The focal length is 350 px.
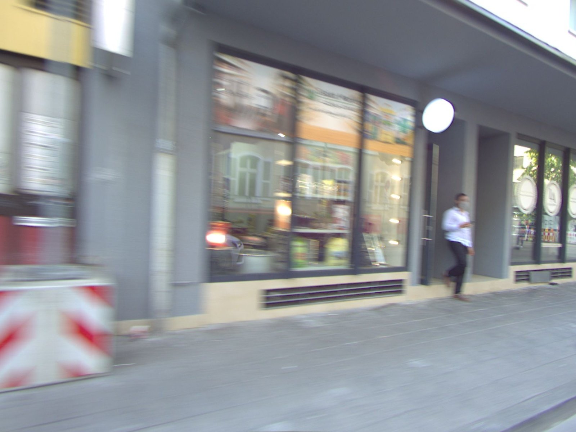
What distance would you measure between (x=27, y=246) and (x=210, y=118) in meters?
2.23

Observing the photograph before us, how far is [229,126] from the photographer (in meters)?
4.24

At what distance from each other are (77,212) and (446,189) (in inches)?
237

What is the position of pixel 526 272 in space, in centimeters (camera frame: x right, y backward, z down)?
(527, -778, 120)

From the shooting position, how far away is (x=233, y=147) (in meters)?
13.8

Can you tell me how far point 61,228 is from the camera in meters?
3.59

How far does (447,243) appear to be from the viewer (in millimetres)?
6209

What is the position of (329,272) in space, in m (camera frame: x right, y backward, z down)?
(0.60, -5.11, 0.78)

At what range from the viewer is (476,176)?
772 cm

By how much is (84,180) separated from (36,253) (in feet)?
2.74

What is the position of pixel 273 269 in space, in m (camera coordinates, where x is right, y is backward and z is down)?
(-0.21, -5.26, 0.77)

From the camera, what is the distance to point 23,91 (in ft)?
11.3

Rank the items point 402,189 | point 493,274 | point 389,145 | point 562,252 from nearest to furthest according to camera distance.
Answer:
point 389,145 < point 402,189 < point 493,274 < point 562,252

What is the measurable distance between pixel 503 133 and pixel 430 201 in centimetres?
248

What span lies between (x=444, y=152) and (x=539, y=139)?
9.40 feet

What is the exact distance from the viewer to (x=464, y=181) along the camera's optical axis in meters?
6.57

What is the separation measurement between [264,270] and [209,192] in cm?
128

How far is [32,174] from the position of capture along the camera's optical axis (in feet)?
11.4

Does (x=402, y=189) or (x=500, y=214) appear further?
(x=500, y=214)

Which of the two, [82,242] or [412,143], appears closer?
[82,242]

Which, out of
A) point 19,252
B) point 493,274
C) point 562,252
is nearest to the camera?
point 19,252

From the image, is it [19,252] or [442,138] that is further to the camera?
[442,138]

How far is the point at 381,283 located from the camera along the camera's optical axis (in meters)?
6.05
